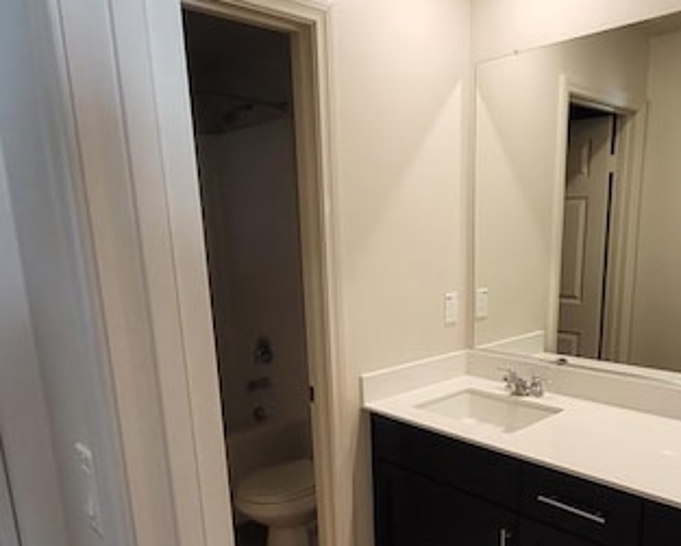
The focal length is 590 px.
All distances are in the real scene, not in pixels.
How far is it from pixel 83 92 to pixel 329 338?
1.37 metres

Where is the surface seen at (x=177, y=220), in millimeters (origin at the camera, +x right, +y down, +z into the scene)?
(-167, -48, 672)

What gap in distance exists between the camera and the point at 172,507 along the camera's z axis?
2.19 feet

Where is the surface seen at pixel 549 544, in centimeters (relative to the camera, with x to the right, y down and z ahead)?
(57, 74, 145)

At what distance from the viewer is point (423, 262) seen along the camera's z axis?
2.12 m

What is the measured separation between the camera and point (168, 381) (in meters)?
0.66

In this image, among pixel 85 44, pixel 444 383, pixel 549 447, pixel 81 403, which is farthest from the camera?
pixel 444 383

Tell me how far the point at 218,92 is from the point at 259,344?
136 cm

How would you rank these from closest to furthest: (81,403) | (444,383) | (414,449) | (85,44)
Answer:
(85,44) < (81,403) < (414,449) < (444,383)

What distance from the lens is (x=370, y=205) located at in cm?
198

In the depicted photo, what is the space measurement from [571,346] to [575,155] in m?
0.66

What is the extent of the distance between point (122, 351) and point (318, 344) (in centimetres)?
132

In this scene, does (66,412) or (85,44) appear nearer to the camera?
(85,44)

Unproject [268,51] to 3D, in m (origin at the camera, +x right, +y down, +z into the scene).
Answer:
(-0.31, -1.02, 3.10)

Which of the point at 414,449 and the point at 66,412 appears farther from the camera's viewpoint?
the point at 414,449

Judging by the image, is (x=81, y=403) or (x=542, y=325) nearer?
(x=81, y=403)

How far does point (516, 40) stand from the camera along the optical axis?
82.2 inches

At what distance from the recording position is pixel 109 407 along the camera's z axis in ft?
2.15

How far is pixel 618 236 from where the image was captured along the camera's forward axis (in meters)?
1.90

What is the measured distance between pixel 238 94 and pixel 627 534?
2.87 meters

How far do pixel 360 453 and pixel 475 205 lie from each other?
3.32 ft

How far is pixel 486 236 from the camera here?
7.35ft

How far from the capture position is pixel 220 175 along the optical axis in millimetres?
3593
